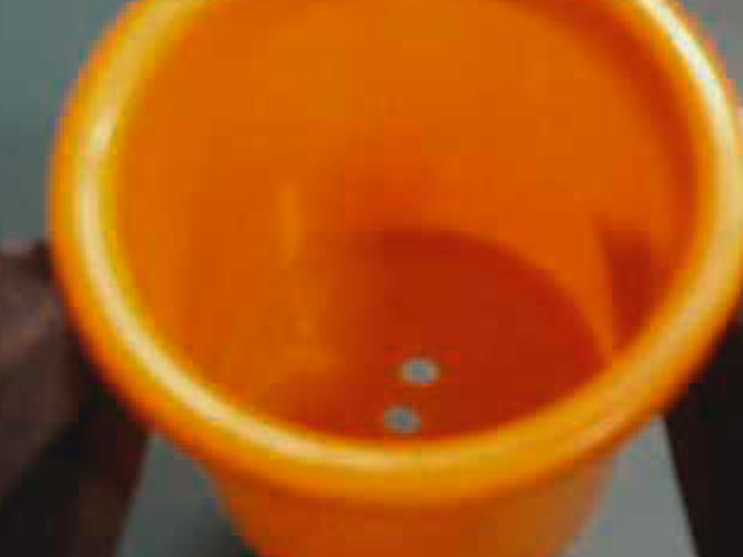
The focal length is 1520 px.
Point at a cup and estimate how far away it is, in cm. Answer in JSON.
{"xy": [403, 217], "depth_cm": 16.0}
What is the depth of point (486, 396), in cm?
16.6
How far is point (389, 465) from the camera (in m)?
0.105
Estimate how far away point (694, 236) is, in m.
0.117
